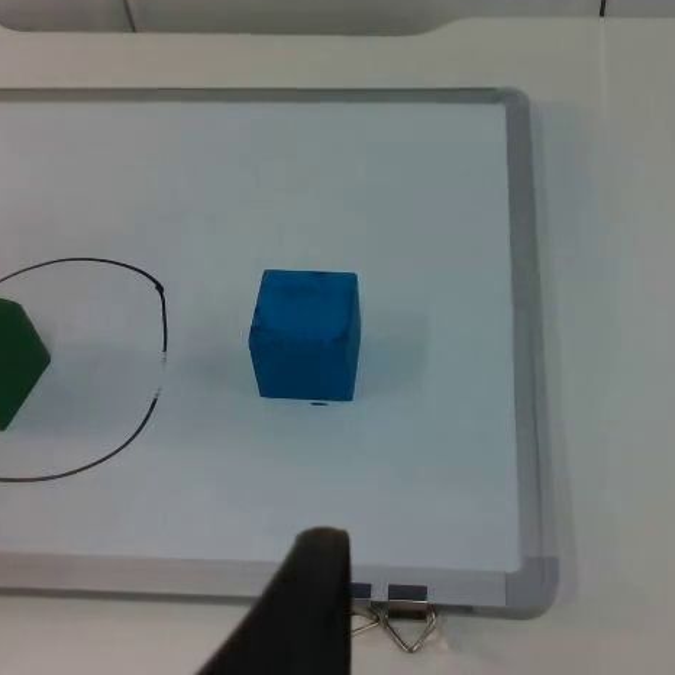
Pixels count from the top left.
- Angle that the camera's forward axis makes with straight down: 41 deg
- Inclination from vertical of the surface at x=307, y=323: 88 deg
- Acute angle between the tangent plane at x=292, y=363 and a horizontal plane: 87 deg
